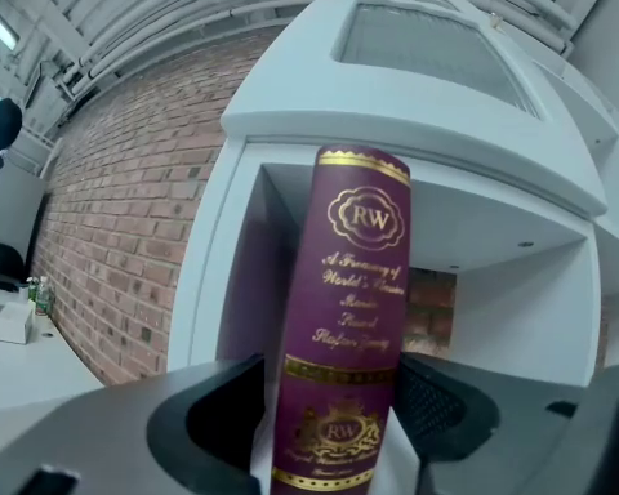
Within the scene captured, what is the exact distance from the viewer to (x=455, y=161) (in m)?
0.09

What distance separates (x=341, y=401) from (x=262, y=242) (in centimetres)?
9.9

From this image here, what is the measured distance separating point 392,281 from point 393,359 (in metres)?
0.03

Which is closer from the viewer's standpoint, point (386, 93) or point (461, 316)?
point (386, 93)

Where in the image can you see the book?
[352, 319]

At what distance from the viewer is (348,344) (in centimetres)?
5.9

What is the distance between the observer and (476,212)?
0.10 meters

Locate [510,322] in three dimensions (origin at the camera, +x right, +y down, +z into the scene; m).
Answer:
(0.219, 0.081, 0.140)

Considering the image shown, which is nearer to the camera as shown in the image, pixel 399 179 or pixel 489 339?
pixel 399 179

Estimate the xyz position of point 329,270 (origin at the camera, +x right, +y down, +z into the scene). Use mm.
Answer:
(8, 9, 74)

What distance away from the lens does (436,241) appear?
0.17 m

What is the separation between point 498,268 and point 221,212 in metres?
0.29

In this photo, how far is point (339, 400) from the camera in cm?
5.6

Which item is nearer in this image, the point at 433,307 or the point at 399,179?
the point at 399,179

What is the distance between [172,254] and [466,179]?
0.59m

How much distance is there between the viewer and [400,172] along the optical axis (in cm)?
8.7

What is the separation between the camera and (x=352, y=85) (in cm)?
9.7

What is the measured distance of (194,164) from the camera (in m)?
0.53
